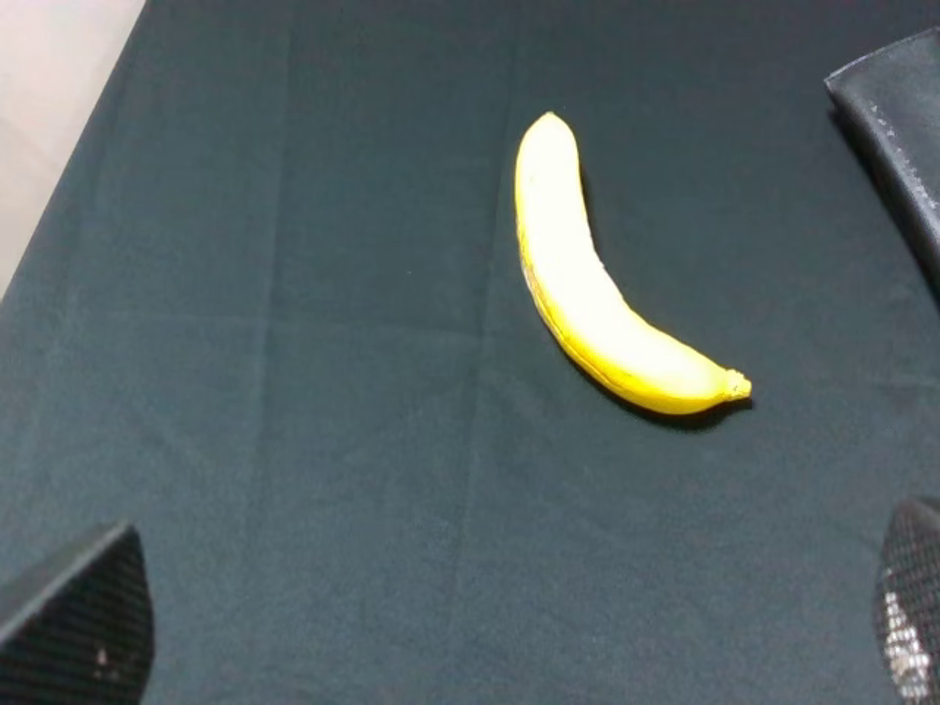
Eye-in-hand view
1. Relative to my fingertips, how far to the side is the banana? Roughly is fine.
right: 5 cm
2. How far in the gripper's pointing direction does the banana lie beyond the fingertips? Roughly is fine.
27 cm
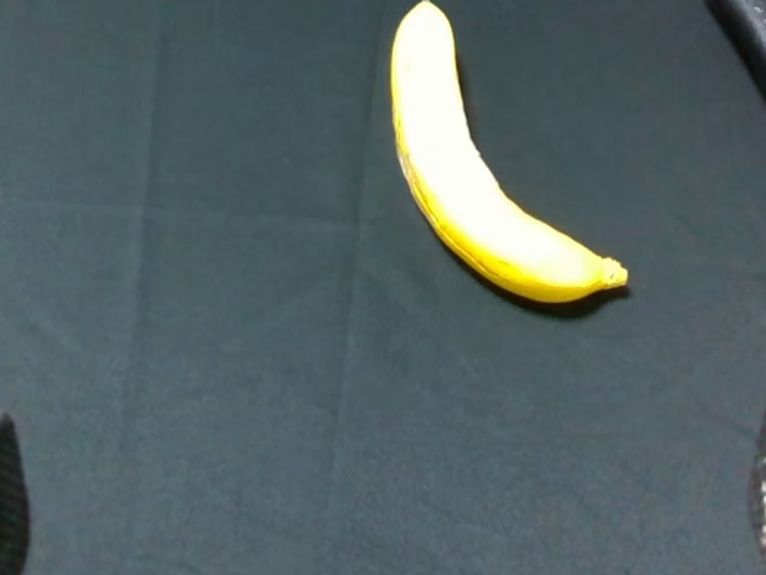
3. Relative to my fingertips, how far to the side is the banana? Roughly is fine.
right: 5 cm
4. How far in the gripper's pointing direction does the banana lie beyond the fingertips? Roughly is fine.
26 cm
